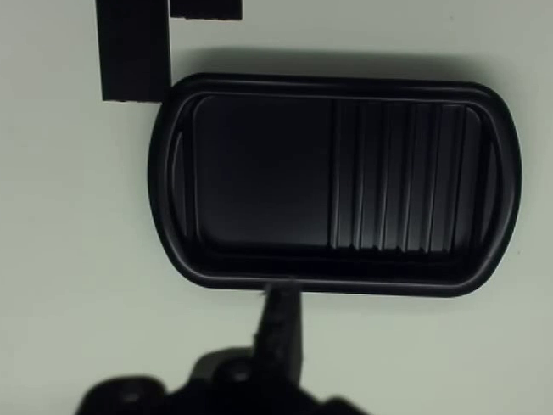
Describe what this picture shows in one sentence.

A black, rounded rectangular tray with ridges on one side lies on a pale surface, with a dark gripper at the bottom and dark blocky shapes at the top left.

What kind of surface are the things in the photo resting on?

A plain, pale surface

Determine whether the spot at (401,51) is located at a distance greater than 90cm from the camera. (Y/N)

N.

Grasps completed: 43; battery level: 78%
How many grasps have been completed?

43 grasps

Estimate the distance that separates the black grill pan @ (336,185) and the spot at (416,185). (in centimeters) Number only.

5.9

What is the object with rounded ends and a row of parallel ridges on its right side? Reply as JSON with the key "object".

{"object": "black tray"}

